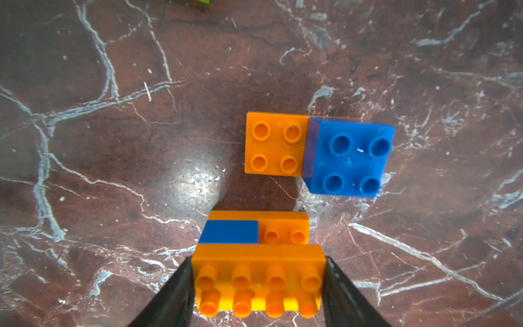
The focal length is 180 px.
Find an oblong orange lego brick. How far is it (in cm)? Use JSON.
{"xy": [282, 226], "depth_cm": 11.3}
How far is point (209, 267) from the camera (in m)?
0.083
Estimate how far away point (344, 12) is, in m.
0.090
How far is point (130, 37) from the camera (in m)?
0.093
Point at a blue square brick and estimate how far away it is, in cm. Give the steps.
Position in the image: (222, 232)
Opposite edges: (202, 232), (258, 232)
Size in pixels = 258 - 202 = 56 px
Actual size ≈ 3.1 cm
Depth = focal length × actual size / size in pixels = 180 × 3.1 / 56 = 10.0 cm
